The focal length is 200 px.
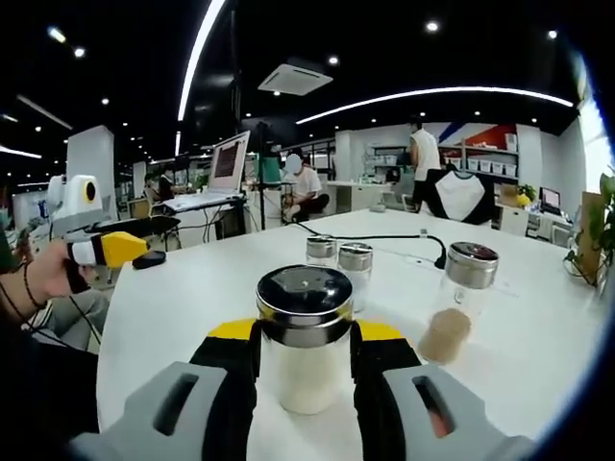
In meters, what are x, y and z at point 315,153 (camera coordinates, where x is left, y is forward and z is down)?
(-0.307, 5.943, -2.394)

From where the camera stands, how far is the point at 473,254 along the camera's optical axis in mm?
126

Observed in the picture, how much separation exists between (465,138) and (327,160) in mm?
4053

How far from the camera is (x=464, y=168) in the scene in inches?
127.86

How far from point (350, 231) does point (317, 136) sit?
5.977 m

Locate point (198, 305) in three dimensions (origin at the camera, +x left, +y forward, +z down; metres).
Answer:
(0.163, 0.263, 0.115)

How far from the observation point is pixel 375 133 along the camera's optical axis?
16.705ft

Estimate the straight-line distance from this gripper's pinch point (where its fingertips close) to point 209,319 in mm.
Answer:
191

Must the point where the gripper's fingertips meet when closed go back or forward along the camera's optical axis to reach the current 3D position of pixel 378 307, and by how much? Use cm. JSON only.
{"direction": "forward", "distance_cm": 13.2}

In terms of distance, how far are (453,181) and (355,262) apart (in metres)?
1.084

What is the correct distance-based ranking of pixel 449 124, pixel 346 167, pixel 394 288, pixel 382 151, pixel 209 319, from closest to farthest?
pixel 209 319
pixel 394 288
pixel 449 124
pixel 382 151
pixel 346 167

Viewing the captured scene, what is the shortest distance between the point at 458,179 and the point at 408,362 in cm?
122.3

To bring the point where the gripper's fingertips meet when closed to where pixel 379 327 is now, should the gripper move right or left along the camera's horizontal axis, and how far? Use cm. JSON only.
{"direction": "right", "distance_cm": 2.7}

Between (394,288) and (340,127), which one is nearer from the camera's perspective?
(394,288)

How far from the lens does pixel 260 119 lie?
1801 millimetres

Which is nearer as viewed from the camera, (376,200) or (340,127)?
(376,200)

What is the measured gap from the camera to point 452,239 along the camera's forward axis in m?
0.524

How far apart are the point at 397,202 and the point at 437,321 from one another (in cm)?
312.4

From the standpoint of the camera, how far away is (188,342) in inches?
7.36

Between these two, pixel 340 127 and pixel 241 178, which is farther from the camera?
pixel 340 127

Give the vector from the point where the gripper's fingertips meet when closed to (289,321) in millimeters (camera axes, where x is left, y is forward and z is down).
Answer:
(19, -40, -13)

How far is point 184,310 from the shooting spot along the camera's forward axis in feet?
0.810

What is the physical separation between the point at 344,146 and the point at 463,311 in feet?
20.139

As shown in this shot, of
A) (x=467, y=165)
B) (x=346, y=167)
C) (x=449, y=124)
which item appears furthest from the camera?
(x=346, y=167)

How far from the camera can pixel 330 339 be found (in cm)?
8.9

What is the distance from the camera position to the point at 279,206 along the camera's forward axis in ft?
7.446

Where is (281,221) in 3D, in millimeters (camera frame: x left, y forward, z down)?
(278, 2278, -105)
